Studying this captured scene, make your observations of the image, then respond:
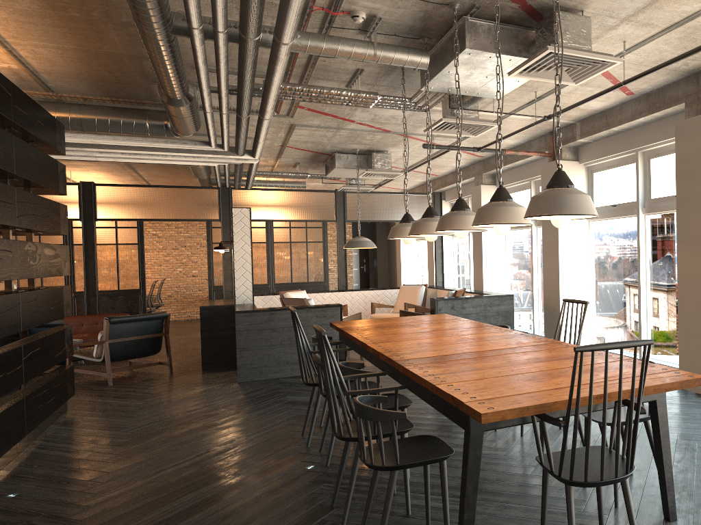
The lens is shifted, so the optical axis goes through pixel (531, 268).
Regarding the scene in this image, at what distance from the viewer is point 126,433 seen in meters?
4.68

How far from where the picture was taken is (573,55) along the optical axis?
3806 millimetres

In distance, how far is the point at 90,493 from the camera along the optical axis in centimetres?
345

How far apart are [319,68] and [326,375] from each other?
3.28m

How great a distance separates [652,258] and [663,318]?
0.74m

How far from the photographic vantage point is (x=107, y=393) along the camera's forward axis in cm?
615

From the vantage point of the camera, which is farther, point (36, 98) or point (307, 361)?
point (36, 98)

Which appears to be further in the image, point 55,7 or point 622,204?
point 622,204

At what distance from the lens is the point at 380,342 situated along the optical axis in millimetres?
4037

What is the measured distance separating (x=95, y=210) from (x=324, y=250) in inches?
153

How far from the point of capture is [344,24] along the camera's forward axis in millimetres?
4163

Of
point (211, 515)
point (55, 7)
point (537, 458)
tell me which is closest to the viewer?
point (537, 458)

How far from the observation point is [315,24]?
414 cm

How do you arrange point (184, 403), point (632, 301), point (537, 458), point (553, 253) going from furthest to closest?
point (553, 253) → point (632, 301) → point (184, 403) → point (537, 458)

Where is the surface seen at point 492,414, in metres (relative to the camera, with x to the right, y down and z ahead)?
(-0.14, 0.56, 2.16)

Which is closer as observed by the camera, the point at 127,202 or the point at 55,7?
the point at 55,7

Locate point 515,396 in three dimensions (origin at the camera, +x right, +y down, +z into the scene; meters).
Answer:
(-0.06, 0.54, 2.39)

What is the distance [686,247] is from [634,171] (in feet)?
6.17

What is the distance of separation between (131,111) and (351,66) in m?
2.66

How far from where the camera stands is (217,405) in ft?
18.0

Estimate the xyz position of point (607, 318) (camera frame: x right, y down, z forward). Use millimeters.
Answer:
(1044, 692, 7763)

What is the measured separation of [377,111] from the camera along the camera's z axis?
21.8ft

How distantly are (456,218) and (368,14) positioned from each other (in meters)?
1.61
